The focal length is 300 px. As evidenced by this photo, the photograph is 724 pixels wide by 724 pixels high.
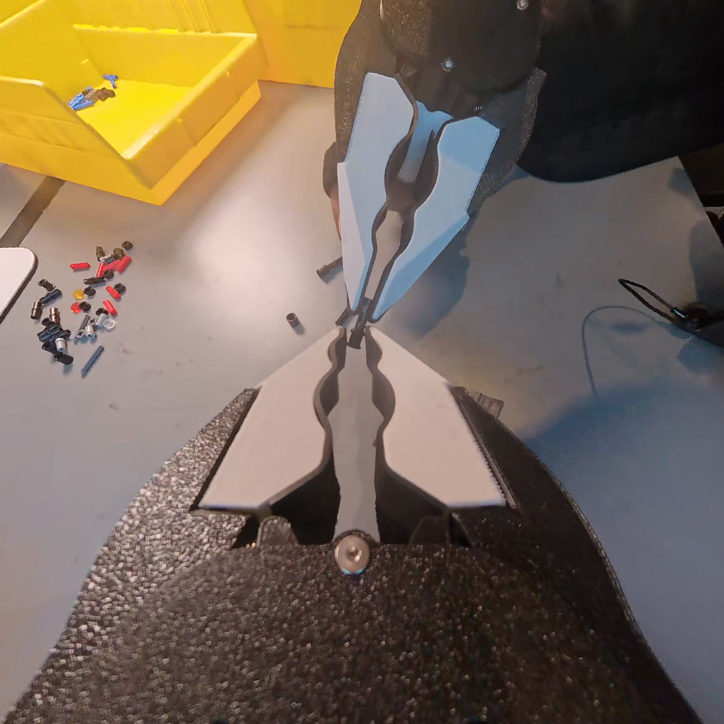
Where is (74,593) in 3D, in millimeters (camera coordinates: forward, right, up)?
(164, -155, -125)

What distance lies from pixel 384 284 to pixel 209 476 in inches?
4.03

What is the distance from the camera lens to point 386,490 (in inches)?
2.94

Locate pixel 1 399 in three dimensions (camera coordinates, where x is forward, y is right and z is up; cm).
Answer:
(22.3, -26.5, -2.8)

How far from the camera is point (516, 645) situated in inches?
1.67

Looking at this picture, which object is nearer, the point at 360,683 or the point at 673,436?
the point at 360,683

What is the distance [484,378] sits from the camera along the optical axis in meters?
0.186

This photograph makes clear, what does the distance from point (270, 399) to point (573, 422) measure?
0.166 meters

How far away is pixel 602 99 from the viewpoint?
231 millimetres

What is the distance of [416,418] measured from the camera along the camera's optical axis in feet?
0.280

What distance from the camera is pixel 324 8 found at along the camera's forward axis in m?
0.275

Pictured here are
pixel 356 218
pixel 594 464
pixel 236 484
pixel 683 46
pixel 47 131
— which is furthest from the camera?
pixel 47 131

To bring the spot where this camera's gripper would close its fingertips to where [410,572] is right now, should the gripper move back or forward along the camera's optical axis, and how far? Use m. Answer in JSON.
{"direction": "back", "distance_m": 0.103}

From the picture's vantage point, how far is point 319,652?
1.64 inches

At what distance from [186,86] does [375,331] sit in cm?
47.5

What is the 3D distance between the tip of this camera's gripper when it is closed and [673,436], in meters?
0.173

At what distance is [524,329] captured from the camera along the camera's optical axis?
196 mm

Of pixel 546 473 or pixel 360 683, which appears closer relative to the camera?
pixel 360 683

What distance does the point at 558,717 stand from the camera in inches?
1.46

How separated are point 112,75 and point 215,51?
20.1cm

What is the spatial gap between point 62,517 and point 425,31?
31.6 cm

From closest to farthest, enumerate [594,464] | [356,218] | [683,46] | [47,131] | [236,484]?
[236,484]
[356,218]
[594,464]
[683,46]
[47,131]

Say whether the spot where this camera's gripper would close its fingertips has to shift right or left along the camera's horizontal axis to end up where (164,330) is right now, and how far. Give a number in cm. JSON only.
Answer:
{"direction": "left", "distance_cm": 15.1}

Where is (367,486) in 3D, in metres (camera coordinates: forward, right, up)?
(0.169, 0.003, -0.069)

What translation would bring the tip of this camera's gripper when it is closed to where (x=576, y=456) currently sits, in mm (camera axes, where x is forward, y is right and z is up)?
(9, 114, -65)

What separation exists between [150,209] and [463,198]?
0.305 m

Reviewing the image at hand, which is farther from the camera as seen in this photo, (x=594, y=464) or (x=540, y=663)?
(x=594, y=464)
